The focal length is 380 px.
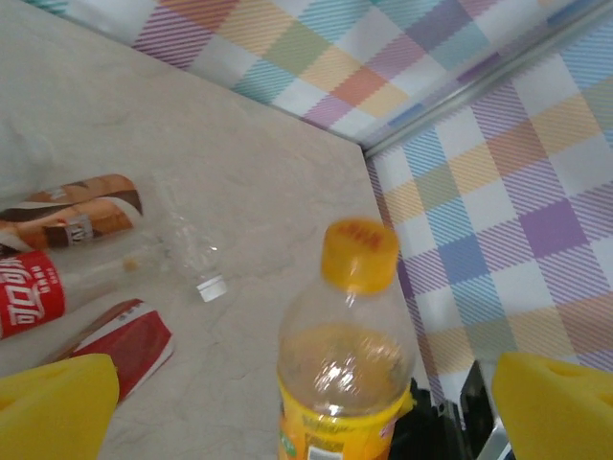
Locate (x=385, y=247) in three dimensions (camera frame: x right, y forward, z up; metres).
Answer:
(0.032, 0.142, -0.006)

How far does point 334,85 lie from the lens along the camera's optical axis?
2.376 feet

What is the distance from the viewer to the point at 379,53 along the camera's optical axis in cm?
66.7

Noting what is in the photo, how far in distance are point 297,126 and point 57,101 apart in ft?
1.43

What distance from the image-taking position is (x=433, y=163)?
86.8 centimetres

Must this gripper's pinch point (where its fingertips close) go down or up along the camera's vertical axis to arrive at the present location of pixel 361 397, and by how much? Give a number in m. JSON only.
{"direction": "down", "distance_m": 0.039}

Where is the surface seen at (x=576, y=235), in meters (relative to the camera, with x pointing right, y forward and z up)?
(0.493, 0.666, -0.007)

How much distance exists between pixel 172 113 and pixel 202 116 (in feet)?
0.17

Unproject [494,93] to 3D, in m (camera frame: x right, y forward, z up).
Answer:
(0.407, 0.784, 0.290)

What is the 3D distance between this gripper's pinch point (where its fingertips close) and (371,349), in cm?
7.6

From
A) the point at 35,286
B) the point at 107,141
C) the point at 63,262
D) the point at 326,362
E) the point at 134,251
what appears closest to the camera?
the point at 326,362

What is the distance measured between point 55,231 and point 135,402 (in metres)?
0.18

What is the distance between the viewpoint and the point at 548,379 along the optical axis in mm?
73

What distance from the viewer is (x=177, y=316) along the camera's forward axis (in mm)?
433

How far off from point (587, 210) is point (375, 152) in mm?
464

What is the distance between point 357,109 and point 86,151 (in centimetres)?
55.9

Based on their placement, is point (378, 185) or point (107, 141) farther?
point (378, 185)

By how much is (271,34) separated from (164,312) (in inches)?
17.30

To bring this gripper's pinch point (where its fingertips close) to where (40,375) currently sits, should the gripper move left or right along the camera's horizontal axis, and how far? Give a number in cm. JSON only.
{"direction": "left", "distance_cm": 5.5}

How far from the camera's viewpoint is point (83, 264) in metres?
0.35

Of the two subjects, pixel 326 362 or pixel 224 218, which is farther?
pixel 224 218

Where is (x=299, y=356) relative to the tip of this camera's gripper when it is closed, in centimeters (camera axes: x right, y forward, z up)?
(-0.2, 7.6, -2.1)

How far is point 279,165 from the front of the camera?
67.3 centimetres

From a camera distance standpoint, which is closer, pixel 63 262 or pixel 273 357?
pixel 63 262

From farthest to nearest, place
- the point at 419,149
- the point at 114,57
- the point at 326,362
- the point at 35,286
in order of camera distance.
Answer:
the point at 419,149
the point at 114,57
the point at 35,286
the point at 326,362

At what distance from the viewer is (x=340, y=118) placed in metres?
0.83

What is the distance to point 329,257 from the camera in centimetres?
14.5
